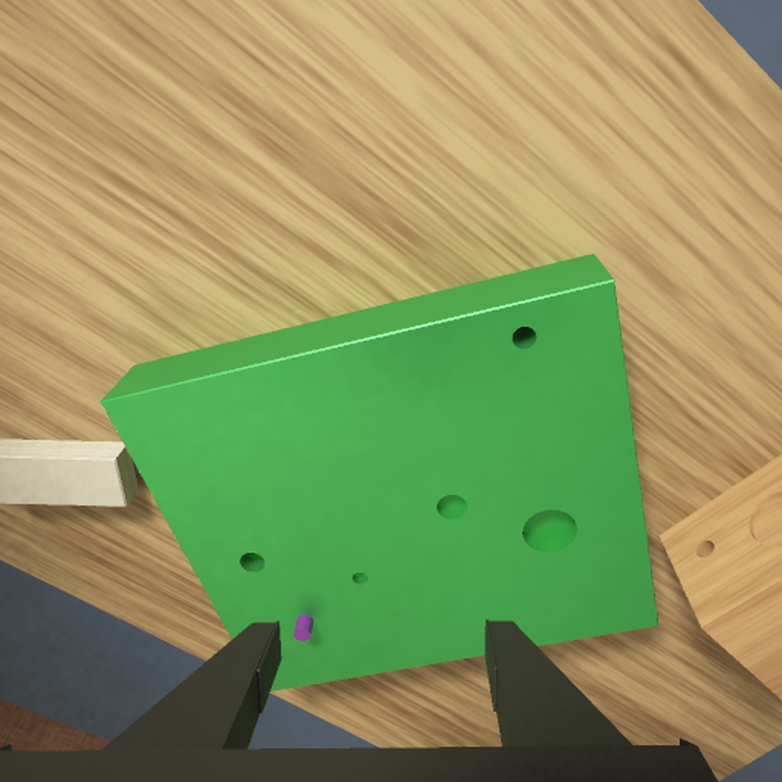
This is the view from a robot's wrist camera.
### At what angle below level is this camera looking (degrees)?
62

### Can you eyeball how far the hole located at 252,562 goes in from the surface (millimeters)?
7

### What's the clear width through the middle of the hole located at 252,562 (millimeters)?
10

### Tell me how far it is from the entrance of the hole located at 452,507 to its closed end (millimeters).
5

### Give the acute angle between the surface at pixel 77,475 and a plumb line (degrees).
90

